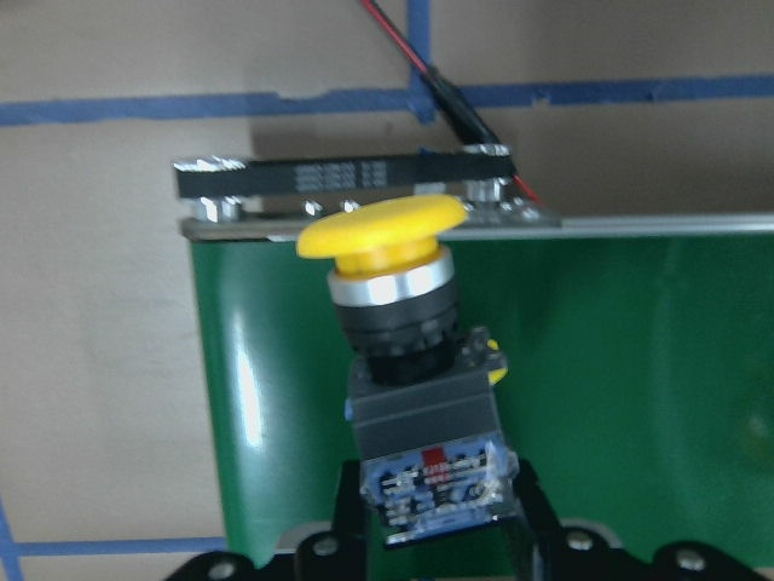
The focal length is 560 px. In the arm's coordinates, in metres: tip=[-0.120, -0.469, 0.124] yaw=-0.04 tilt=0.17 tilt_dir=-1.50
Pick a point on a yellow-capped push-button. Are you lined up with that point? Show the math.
Yellow-capped push-button: pixel (385, 236)
Spot straight below the gripper: (433, 493)
Offset right in the image ≈ -0.012 m
Offset up in the image ≈ 0.076 m
Image right, in the arm's axes = (cos(yaw), sin(yaw)) = (cos(-0.04), sin(-0.04)) = (0.999, -0.040)
Image up, in the arm's axes = (-sin(yaw), cos(yaw)) = (0.040, 0.999)
Move = offset right × image right + offset up × image up = -0.012 × (0.999, -0.040) + 0.076 × (0.040, 0.999) = (-0.009, 0.076) m
New position = tip + move = (-0.120, -0.469) + (-0.009, 0.076) = (-0.129, -0.393) m
Length of the move = √((-0.009)² + 0.076²) = 0.077 m
Lined up (within 0.02 m)? 0.077 ≥ 0.02, so no
